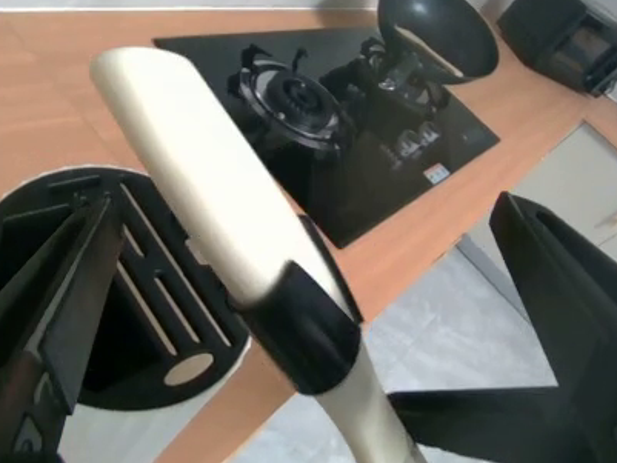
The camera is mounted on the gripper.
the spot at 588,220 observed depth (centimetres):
168.5
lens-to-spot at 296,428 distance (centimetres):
139.6
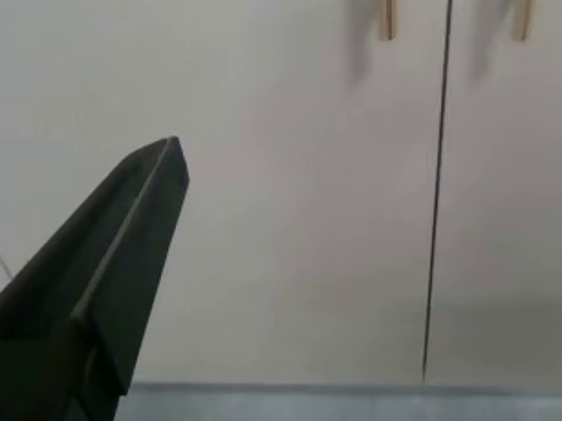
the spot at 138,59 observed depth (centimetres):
40.4
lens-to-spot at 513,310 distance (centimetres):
57.3
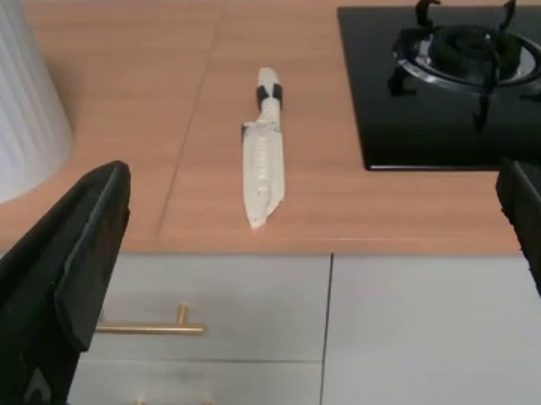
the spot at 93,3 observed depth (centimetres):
83.6
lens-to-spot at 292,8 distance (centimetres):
77.9
